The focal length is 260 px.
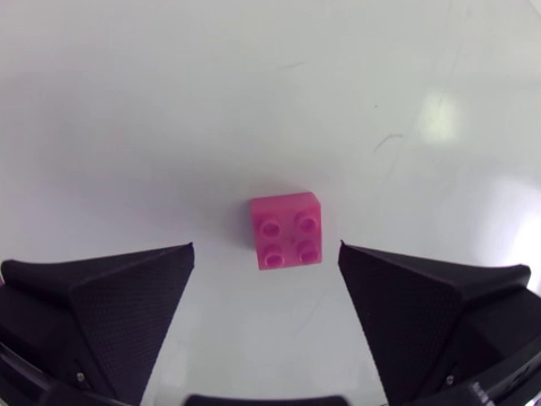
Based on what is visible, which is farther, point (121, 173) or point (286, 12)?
point (121, 173)

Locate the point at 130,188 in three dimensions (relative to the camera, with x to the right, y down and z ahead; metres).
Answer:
(-0.077, -0.007, 0.125)

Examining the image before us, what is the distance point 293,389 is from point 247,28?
0.923 ft

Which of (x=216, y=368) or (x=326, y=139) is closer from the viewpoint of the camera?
(x=326, y=139)

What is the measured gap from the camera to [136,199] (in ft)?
0.42

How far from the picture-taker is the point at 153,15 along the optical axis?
0.09 m

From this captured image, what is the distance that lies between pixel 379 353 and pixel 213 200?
0.341 ft

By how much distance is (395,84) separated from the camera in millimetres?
113

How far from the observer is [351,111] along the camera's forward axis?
0.12m

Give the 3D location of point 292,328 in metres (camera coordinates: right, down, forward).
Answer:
(0.016, 0.089, 0.164)

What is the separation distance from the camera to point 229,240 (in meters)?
0.14

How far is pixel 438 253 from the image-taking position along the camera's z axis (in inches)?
5.98

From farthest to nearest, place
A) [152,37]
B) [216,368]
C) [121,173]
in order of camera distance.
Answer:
[216,368] > [121,173] > [152,37]

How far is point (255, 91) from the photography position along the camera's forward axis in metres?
0.11

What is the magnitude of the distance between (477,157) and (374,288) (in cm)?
13.0

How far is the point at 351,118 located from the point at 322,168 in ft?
0.10

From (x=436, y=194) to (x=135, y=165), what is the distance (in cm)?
17.7

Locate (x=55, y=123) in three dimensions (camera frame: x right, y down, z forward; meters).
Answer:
(-0.130, -0.045, 0.109)

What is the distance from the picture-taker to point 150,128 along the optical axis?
0.12 metres

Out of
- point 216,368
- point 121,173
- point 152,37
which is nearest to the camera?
point 152,37

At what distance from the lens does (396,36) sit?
0.341 ft

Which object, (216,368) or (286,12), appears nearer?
(286,12)

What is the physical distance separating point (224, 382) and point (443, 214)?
8.80 inches
